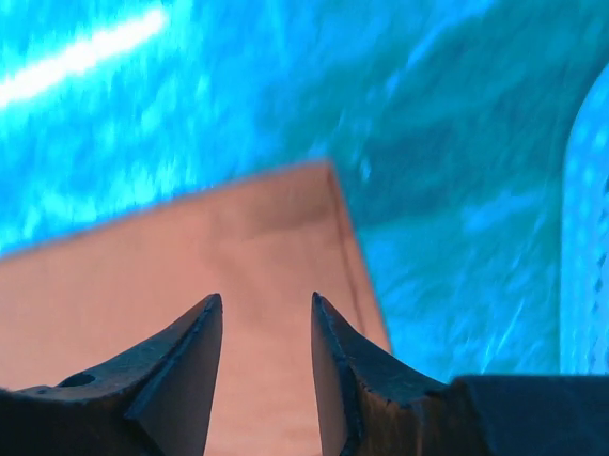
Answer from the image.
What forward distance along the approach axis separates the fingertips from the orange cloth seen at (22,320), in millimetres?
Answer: 22 millimetres.
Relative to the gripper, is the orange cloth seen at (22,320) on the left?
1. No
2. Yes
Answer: 2
